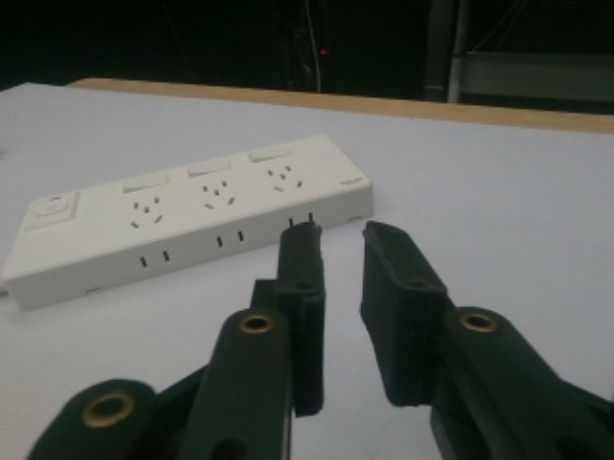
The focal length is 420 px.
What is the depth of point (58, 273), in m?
0.22
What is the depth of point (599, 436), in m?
0.05
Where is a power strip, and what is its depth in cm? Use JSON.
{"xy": [114, 234], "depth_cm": 24.1}
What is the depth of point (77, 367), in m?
0.20
